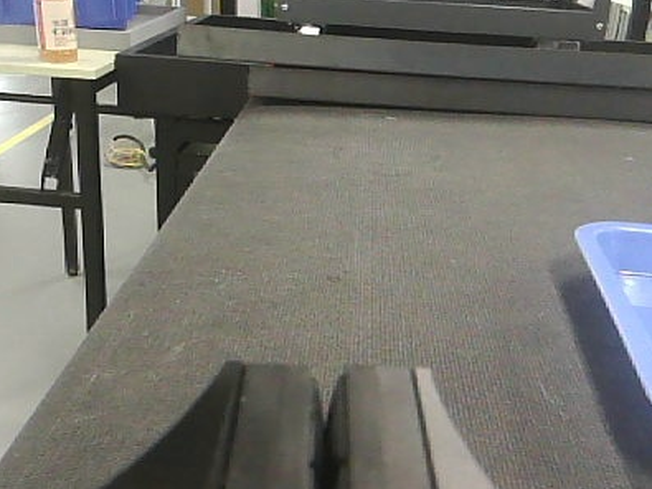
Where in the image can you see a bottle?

[53, 2]

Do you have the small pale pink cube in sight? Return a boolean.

False

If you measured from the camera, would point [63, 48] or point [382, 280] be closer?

Point [382, 280].

